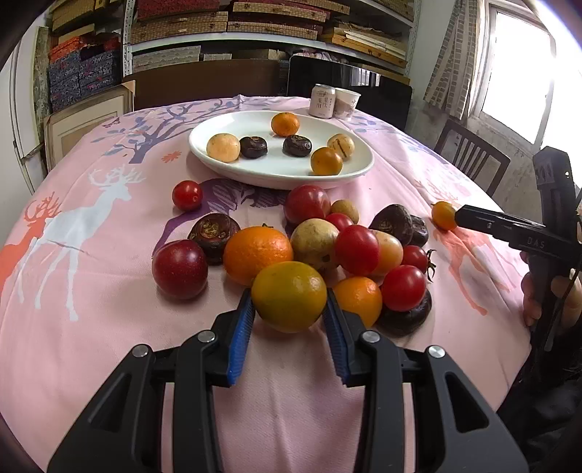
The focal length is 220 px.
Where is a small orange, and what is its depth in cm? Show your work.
Pixel: (253, 248)
Edges: (225, 270), (284, 234)
Apparent span = sqrt((284 - 225)^2 + (270 - 234)^2) = 69 px
True span: about 4.2 cm
Depth = focal length * true span / apparent span = 220 * 4.2 / 69 = 13.4 cm
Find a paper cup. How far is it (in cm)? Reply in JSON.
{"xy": [346, 99], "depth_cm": 49.5}
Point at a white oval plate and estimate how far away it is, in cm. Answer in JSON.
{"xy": [245, 171], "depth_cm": 19.8}
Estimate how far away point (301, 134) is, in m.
0.364
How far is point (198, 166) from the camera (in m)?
0.259
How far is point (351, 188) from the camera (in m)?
0.267
